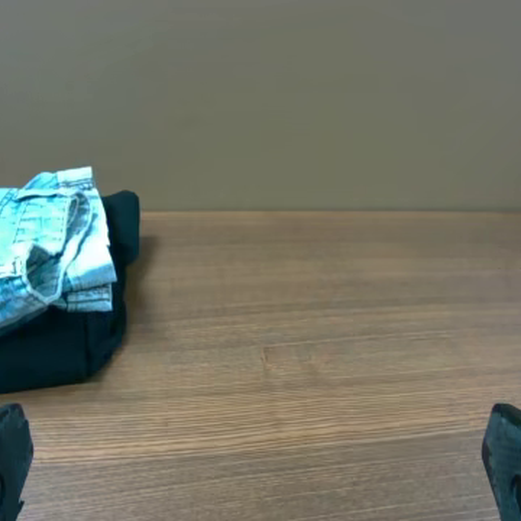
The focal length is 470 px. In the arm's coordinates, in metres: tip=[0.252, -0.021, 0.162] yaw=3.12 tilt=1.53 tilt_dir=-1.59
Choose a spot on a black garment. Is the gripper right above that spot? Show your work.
Black garment: pixel (47, 355)
Where the gripper would land: below the image
Gap right in the image ≈ -0.135 m
Gap up in the image ≈ 0.181 m
Image right, in the arm's axes = (cos(yaw), sin(yaw)) = (cos(3.12), sin(3.12)) = (-1.000, 0.022)
Image up, in the arm's axes = (-sin(yaw), cos(yaw)) = (-0.022, -1.000)
Move = gap right × image right + gap up × image up = -0.135 × (-1.000, 0.022) + 0.181 × (-0.022, -1.000) = (0.131, -0.184) m
Goal = tip + move = (0.252, -0.021) + (0.131, -0.184) = (0.383, -0.205) m
Distance to move = √(0.131² + (-0.184)²) = 0.226 m
Lined up (within 0.02 m)? 0.226 ≥ 0.02, so no
